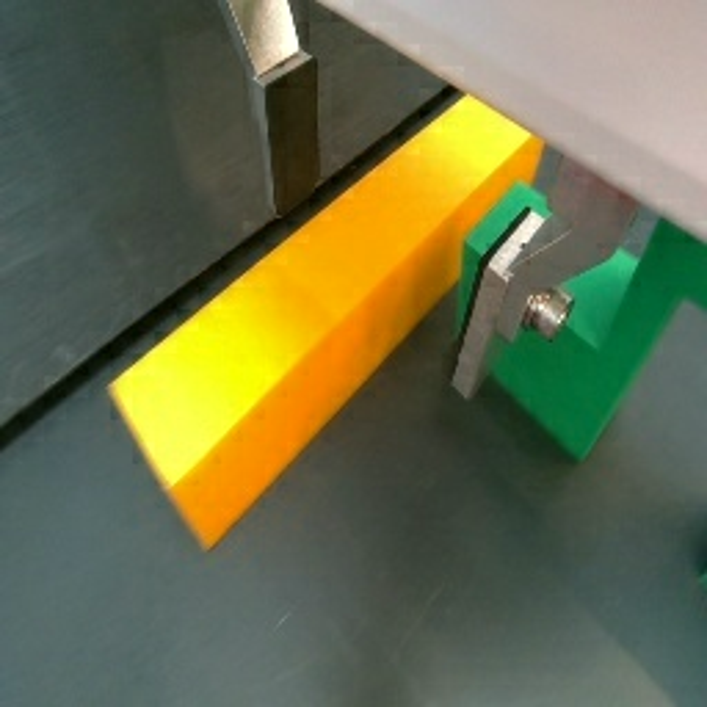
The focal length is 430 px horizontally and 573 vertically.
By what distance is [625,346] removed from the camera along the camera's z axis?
4.68 inches

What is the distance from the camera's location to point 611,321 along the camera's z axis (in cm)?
12.7

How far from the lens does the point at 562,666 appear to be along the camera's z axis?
125mm

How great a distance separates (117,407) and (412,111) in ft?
0.662

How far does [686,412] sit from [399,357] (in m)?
0.110

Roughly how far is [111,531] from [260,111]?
117 millimetres

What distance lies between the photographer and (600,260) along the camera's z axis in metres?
0.093

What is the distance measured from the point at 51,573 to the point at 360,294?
0.408 ft

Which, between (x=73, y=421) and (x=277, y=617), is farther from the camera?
(x=73, y=421)

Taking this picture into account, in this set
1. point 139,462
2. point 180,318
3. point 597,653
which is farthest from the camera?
point 180,318

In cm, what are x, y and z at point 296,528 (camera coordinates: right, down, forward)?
(-1.6, 4.4, 14.7)

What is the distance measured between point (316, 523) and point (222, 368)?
0.166 feet

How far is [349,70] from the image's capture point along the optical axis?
232 mm

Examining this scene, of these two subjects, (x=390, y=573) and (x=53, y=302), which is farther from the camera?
(x=53, y=302)

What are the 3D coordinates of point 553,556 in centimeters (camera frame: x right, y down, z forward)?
(6.8, 4.9, 13.9)

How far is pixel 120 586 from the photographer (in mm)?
139

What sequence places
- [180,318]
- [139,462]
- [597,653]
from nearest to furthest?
[597,653] < [139,462] < [180,318]

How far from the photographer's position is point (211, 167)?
19.7cm

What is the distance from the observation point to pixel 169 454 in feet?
0.394

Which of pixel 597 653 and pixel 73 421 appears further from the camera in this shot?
pixel 73 421

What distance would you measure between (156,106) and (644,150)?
187mm

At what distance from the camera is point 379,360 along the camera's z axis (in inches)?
6.94

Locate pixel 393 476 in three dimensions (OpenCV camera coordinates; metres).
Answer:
(0.017, 0.032, 0.155)
